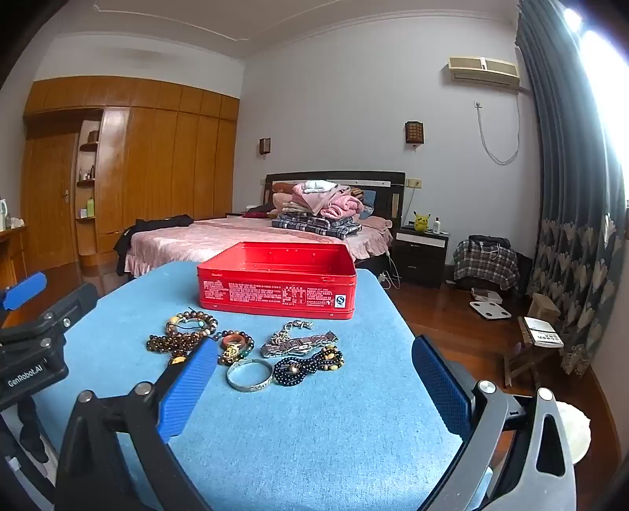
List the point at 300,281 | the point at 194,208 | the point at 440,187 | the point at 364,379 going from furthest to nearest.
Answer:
1. the point at 194,208
2. the point at 440,187
3. the point at 300,281
4. the point at 364,379

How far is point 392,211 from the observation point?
93.08 inches

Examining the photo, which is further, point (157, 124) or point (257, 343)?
point (157, 124)

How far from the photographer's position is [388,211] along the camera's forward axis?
2388 millimetres

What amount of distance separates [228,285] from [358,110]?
9.304ft

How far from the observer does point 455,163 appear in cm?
195.3

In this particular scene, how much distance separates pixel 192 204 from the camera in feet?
10.614

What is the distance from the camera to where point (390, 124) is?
221.6 centimetres

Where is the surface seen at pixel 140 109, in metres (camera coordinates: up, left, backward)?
(2.129, 2.346, -2.069)

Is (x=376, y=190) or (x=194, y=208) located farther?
(x=194, y=208)

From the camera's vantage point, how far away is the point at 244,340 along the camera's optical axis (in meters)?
0.274

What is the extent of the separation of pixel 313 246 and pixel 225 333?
0.313m

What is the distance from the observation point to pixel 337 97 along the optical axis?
2.461m

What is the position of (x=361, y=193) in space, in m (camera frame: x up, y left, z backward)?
(0.685, -0.426, -2.108)

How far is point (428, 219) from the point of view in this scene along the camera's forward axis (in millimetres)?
1999

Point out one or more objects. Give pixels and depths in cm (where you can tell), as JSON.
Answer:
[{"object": "open red tin box", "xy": [277, 281], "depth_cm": 33.5}, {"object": "silver bangle", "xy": [250, 374]}, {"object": "metal watch band", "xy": [299, 344]}, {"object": "blue cloth-covered table", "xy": [315, 432], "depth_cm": 15.8}, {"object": "dark bead bracelet", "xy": [309, 366]}, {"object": "nightstand", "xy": [419, 252], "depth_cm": 197.5}]

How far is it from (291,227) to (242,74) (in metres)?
3.746

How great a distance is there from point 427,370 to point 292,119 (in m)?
3.502
